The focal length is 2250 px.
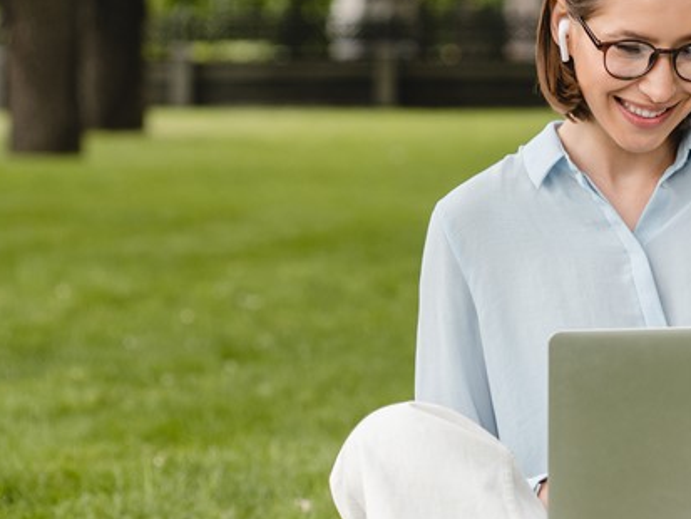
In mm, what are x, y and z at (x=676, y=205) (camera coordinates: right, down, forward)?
(584, -96, 3971)

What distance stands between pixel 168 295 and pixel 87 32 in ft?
58.4

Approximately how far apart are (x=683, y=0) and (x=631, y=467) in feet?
2.60

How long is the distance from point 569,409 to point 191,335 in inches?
283

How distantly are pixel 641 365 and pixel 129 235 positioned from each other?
12.3 metres

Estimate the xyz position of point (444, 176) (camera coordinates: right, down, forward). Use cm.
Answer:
(94, -79, 2152)

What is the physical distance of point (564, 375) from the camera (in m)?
3.47

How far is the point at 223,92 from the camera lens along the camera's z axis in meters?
39.4

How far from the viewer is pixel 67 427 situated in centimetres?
801

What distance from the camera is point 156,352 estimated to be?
33.0ft

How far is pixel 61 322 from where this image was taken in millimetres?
11018

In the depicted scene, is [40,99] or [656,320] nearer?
[656,320]

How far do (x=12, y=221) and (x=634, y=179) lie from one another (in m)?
12.9

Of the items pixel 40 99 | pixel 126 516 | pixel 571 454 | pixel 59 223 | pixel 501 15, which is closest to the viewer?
pixel 571 454

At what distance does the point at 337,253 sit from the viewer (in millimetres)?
14371

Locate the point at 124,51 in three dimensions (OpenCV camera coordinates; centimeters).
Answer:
(-296, -279, 3037)

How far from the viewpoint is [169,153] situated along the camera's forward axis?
1000 inches

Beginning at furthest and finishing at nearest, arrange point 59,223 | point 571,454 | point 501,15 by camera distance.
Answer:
point 501,15 > point 59,223 > point 571,454

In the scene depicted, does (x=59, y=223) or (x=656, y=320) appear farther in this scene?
(x=59, y=223)

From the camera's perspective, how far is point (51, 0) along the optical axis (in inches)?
975

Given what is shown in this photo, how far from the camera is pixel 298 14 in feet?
134

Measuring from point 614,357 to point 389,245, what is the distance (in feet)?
37.4

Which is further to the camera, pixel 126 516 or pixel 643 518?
pixel 126 516
